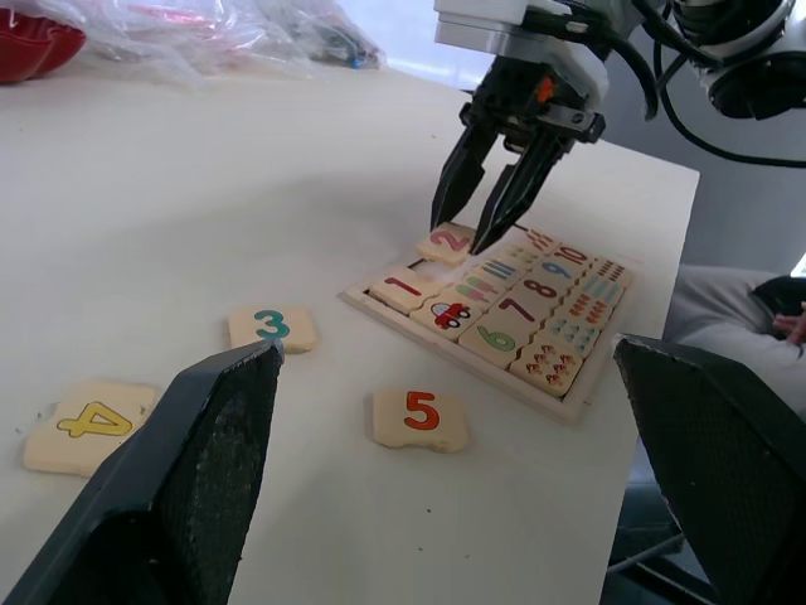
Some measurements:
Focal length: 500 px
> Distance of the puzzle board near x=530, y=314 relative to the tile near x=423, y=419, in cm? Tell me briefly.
Around 11.2 cm, point to point.
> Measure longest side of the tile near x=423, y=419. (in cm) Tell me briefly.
Roughly 3.7 cm.
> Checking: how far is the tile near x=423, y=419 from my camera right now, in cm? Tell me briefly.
Estimated at 19.2 cm.
